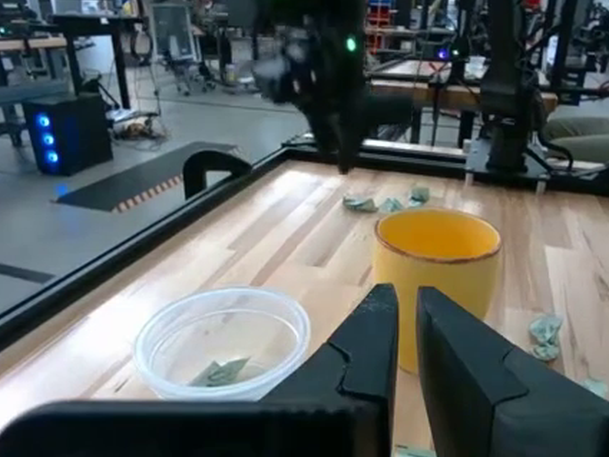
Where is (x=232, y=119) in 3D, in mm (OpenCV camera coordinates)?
(-604, -943, 4142)

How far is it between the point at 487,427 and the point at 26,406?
1.120 feet

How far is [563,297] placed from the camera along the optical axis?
1.331ft

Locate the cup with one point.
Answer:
(437,261)

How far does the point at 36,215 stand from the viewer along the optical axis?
2.77 metres

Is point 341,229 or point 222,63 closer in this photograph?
point 341,229

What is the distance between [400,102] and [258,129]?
11.528 feet

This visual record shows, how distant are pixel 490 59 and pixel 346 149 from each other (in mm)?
292

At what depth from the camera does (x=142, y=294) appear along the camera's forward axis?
44.0cm

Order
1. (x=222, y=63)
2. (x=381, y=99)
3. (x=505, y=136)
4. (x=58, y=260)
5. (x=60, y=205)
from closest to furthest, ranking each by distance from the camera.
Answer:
1. (x=381, y=99)
2. (x=505, y=136)
3. (x=58, y=260)
4. (x=60, y=205)
5. (x=222, y=63)

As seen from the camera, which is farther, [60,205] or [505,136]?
[60,205]

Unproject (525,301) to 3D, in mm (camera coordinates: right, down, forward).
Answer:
(203, 67, 404)

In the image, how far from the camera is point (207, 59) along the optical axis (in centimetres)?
470.3

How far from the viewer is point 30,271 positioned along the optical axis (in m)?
2.20

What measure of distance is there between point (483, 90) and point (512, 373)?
0.66m

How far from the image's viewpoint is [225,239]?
1.767 ft

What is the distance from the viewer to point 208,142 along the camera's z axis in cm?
352.6

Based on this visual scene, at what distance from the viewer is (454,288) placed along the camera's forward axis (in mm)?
279
